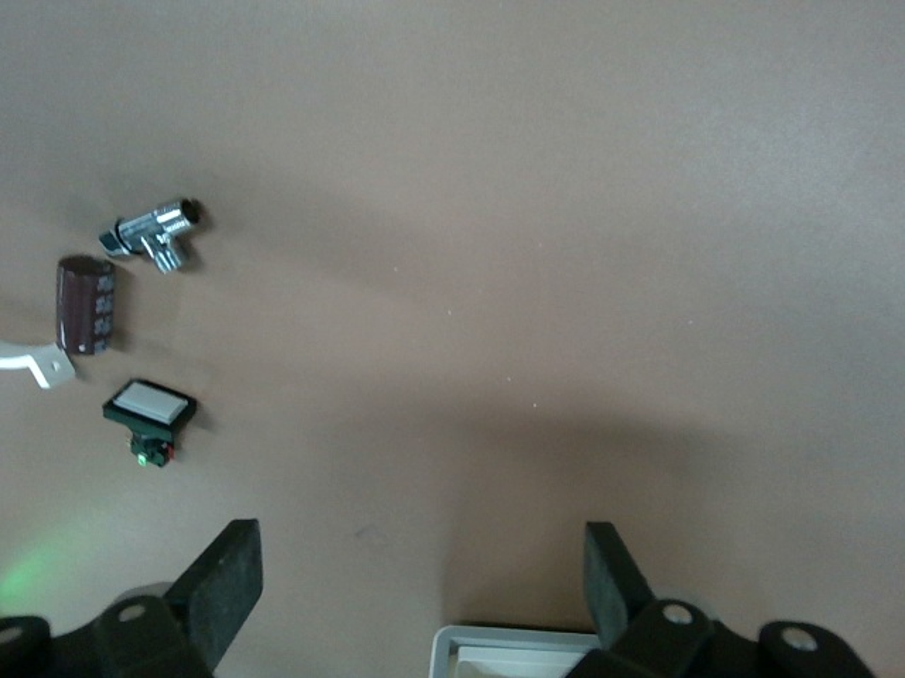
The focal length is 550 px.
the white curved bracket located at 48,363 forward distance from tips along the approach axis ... 21 centimeters
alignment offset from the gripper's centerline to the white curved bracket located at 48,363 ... Left: 27 centimeters and up: 3 centimeters
